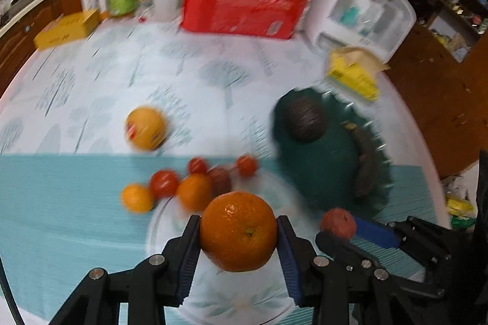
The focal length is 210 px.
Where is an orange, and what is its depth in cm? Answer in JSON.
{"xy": [237, 227], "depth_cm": 9.8}
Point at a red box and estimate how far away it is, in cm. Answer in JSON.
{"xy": [217, 6], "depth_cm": 32.1}
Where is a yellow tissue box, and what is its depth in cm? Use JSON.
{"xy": [354, 67], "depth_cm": 35.5}
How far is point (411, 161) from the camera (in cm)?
36.1
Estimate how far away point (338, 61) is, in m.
0.36
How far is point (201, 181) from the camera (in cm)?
20.6
